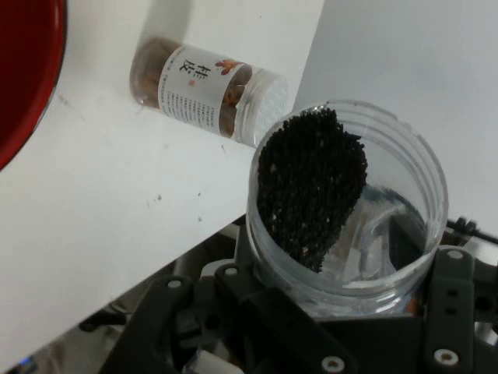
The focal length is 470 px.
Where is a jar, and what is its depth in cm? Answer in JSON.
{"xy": [230, 97], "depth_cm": 36.3}
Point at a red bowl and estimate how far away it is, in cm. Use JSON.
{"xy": [32, 23], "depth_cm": 23.2}
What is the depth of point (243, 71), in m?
0.370
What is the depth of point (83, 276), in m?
0.435
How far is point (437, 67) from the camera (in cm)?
92.5
